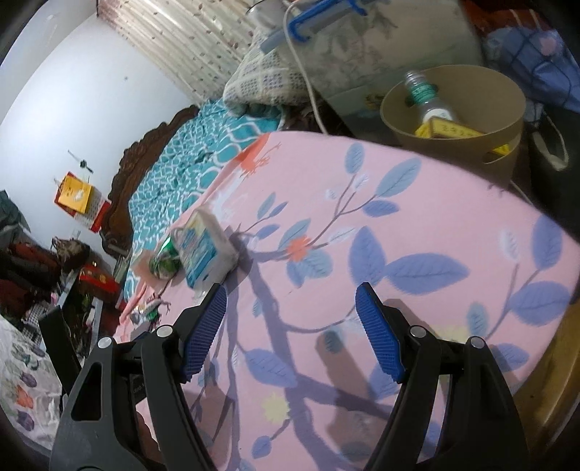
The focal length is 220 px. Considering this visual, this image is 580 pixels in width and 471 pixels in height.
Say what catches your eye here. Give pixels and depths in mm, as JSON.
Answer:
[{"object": "carton", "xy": [203, 249], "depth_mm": 233}, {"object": "plastic bottle", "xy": [426, 97], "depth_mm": 231}, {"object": "tan bin", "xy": [456, 108], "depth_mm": 251}]

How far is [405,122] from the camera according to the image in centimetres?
27.8

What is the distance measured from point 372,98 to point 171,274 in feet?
1.77

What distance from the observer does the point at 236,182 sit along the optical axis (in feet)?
1.52

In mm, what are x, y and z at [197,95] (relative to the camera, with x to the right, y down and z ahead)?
(-981, -1461, 1899)

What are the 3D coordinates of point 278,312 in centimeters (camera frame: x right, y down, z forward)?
(-0.9, 6.5, 17.6)

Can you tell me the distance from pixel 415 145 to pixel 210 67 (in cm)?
189.5

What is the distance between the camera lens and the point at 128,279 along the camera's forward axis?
2.191 ft

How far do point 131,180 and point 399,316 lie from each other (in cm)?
241.5

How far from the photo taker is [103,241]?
169.4cm

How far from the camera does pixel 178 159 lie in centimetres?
166.9

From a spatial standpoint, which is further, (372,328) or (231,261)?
(231,261)

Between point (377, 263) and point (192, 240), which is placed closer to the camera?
point (377, 263)

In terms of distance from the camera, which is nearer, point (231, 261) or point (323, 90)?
point (231, 261)

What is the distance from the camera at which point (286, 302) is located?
0.18m

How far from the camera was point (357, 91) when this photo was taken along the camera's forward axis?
396 mm

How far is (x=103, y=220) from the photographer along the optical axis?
168.7 centimetres

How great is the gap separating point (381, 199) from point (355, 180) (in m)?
0.04
